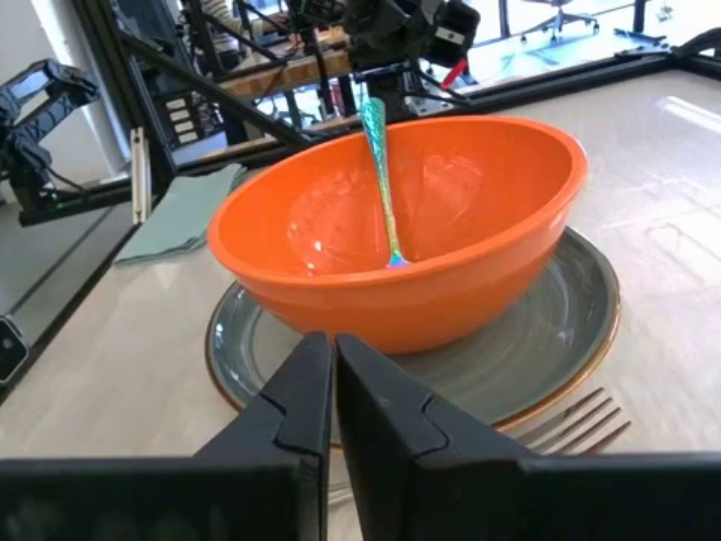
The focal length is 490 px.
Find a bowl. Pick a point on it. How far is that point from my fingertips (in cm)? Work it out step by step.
Where the fingertips would meet: at (345, 353), depth ≈ 10.9 cm
Bowl: at (487, 172), depth ≈ 34.0 cm
Ahead = object depth − fingertip depth = 34.0 − 10.9 = 23.1 cm
Right of the fingertips ≈ 12.1 cm
Down from the fingertips ≈ -8.6 cm
Total distance = √(ahead² + right² + down²) = √(23.1² + 12.1² + (-8.6)²) = 27.5 cm
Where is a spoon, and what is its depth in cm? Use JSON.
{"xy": [374, 107], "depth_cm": 36.9}
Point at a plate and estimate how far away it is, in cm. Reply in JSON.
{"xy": [503, 373], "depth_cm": 25.5}
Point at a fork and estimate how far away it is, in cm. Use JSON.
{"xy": [594, 415], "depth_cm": 23.7}
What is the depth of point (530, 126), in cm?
30.6
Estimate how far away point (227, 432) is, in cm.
6.6
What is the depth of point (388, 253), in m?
0.383
